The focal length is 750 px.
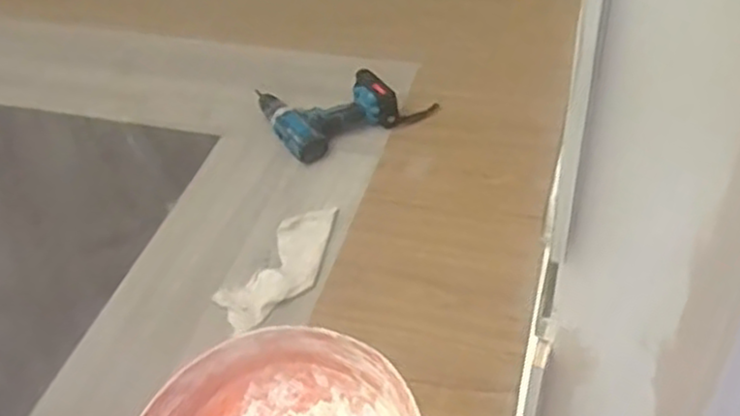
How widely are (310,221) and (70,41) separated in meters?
0.967

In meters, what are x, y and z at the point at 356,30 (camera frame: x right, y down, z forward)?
(-0.030, -0.405, 1.718)

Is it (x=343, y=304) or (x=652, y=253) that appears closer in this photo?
(x=652, y=253)

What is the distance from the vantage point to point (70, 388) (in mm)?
1014

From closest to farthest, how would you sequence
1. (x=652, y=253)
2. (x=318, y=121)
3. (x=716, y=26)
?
(x=716, y=26)
(x=652, y=253)
(x=318, y=121)

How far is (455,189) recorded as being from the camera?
4.027ft

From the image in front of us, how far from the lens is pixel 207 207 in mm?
1222

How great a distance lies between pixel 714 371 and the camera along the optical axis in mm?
508

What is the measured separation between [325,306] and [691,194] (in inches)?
27.92

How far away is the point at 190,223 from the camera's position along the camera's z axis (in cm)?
119.4

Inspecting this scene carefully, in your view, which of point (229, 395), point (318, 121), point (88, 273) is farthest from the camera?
point (318, 121)

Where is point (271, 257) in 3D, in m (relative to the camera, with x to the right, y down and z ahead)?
(-0.149, 0.075, 1.141)

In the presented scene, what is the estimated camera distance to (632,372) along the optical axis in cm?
52.7

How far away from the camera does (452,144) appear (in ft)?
4.298

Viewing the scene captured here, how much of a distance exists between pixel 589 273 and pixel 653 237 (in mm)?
48

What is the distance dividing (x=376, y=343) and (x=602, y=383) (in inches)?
19.20

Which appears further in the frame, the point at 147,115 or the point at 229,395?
the point at 147,115

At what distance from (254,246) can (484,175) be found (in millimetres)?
394

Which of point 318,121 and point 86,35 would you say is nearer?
point 318,121

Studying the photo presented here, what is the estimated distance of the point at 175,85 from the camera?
4.830 ft

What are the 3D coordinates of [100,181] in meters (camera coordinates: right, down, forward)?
(-0.459, -0.045, 1.284)

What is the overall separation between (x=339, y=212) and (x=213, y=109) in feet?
1.235

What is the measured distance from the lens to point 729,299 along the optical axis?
1.521ft
